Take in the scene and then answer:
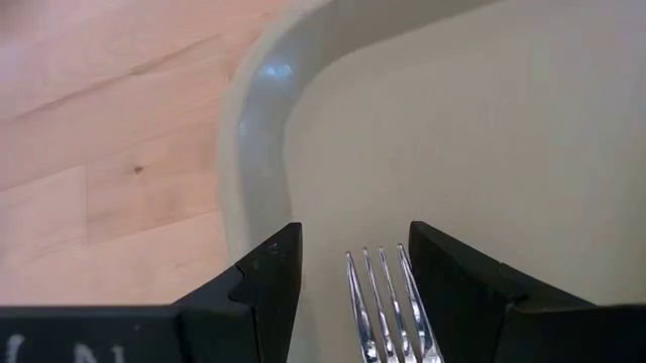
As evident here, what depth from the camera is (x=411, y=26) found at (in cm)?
13.5

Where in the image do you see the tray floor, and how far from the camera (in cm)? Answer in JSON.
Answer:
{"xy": [455, 120], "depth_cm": 12.7}

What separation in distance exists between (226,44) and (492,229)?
0.148 m

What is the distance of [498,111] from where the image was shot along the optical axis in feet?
0.411

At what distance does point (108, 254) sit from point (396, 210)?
13.6cm

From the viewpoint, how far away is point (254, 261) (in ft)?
0.252

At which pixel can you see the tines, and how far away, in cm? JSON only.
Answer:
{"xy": [397, 315], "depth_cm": 11.6}

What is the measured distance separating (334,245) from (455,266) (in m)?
0.059

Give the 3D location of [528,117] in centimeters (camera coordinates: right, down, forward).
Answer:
(7.8, -2.6, 12.4)

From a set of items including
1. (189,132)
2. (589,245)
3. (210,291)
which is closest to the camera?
(210,291)

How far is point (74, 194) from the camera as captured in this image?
0.543 ft

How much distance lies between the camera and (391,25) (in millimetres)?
134

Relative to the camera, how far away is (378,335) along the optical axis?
11.6 centimetres

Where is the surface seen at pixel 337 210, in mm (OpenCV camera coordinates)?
(5, 10, 129)

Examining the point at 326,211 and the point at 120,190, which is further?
the point at 120,190

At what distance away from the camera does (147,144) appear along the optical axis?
0.531ft

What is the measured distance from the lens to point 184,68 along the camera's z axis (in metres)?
0.167

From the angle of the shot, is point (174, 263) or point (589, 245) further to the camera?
point (174, 263)

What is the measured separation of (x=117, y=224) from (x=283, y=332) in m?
0.119
